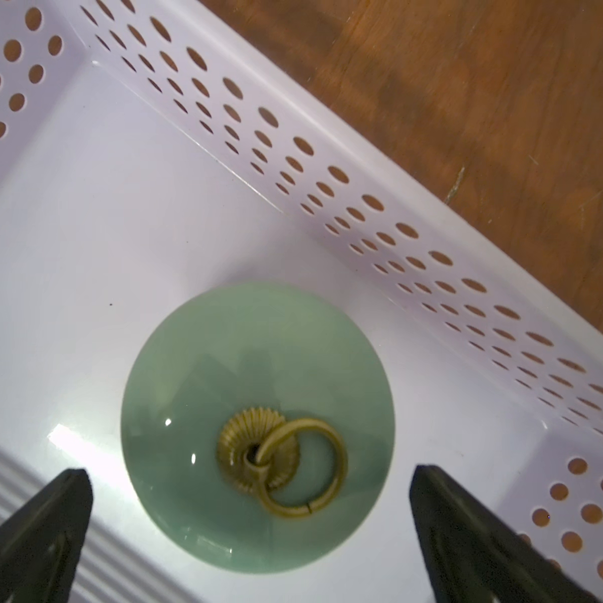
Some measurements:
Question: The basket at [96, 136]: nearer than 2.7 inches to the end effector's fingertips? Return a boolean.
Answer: false

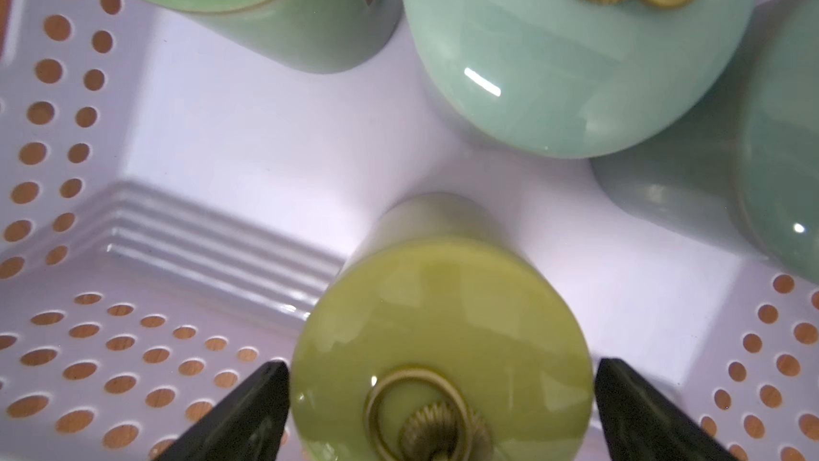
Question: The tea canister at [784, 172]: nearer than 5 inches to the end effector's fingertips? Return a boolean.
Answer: true

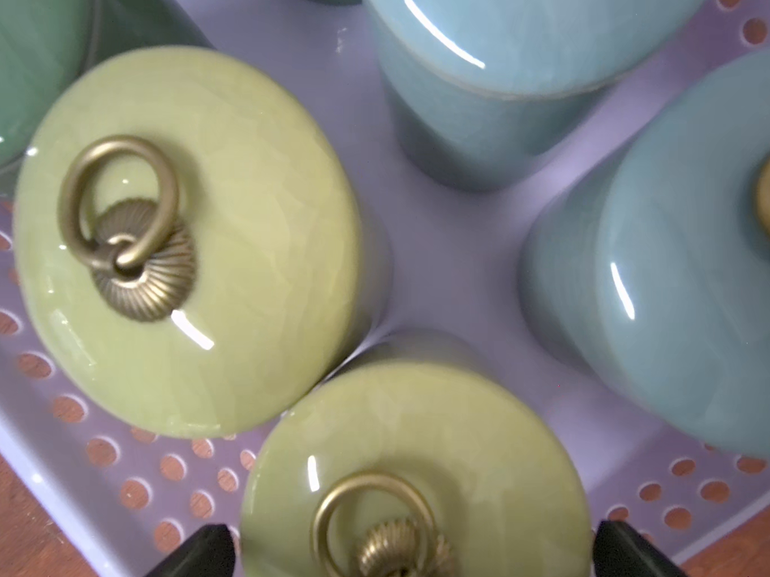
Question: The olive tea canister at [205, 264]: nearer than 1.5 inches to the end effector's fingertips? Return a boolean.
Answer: false

